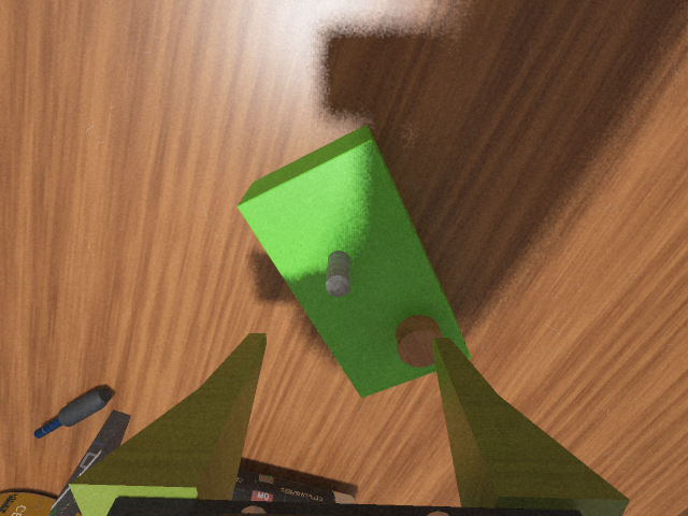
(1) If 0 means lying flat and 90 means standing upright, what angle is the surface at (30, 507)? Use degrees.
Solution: 90 degrees
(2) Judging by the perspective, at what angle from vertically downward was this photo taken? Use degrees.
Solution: 27 degrees
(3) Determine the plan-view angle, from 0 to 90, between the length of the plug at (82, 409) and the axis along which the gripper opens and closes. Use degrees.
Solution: 34 degrees
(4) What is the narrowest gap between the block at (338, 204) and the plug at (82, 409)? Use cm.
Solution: 15.2 cm
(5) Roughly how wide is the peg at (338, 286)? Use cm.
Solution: 1.0 cm
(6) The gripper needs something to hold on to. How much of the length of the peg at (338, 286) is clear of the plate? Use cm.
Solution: 2.2 cm
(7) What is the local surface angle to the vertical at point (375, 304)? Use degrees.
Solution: 90 degrees
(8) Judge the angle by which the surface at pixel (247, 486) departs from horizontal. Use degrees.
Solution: 82 degrees
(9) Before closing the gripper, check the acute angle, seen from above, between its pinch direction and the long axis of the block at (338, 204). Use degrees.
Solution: 63 degrees
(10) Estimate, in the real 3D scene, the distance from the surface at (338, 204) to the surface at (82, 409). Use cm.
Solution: 21.3 cm
